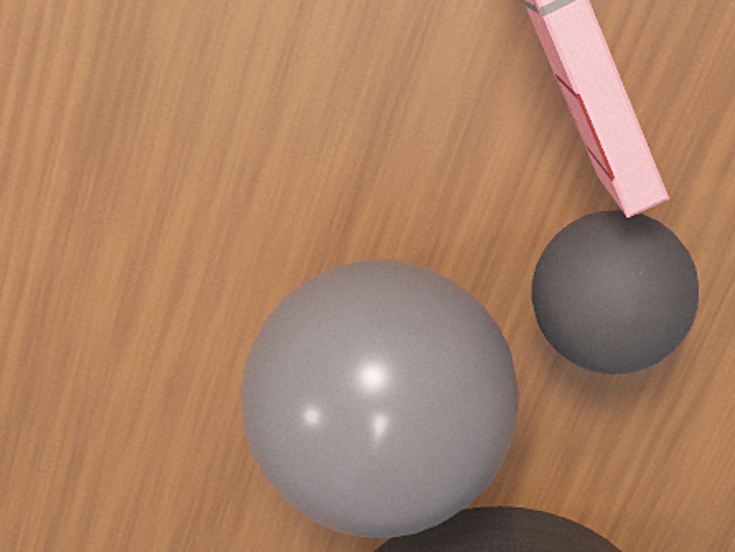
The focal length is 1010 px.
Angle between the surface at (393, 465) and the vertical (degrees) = 81
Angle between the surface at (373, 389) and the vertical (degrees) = 66
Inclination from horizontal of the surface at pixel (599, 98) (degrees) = 0
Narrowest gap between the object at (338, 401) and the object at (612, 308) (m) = 0.010
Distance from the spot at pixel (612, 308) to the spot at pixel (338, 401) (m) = 0.066
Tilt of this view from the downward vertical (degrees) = 18
